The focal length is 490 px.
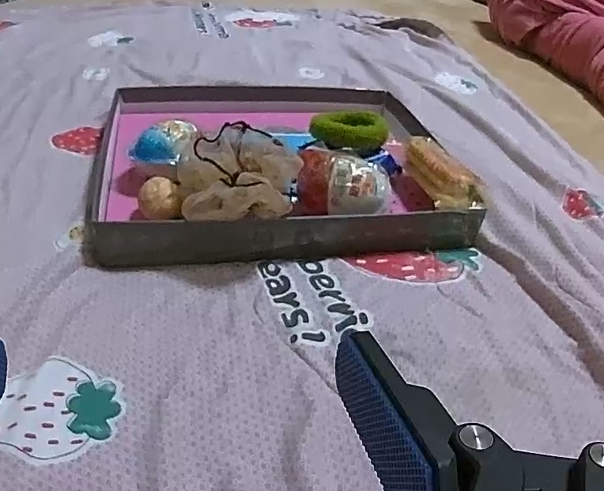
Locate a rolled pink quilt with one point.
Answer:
(603, 43)

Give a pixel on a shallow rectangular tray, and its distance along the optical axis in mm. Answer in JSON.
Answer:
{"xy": [287, 239], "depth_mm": 341}

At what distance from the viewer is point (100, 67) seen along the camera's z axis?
550mm

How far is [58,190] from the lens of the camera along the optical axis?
359 millimetres

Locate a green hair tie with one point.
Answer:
(348, 129)

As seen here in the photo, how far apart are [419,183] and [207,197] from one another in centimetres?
18.4

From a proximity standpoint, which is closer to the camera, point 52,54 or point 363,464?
point 363,464

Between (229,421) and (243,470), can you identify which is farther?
(229,421)

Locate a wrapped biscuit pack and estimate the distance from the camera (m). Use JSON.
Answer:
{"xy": [441, 170], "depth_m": 0.382}

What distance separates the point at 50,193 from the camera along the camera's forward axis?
0.355 m

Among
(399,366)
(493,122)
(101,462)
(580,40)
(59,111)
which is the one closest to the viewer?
(101,462)

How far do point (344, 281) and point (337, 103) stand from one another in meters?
0.270

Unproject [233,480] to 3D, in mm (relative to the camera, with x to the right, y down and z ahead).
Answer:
(-26, 108, 205)

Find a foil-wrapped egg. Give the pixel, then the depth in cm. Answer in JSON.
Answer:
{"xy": [342, 182], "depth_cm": 35.1}

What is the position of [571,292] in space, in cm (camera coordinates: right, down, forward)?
(21.6, 3.9, 34.2)

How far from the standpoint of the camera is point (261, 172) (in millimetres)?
330

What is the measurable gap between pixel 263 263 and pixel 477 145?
0.317 meters

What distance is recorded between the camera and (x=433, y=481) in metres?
0.076

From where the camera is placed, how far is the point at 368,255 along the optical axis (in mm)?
366

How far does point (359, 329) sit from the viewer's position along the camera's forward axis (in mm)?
296

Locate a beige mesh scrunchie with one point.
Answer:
(246,184)

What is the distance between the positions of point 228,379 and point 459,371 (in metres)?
0.134

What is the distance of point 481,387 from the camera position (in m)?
0.263
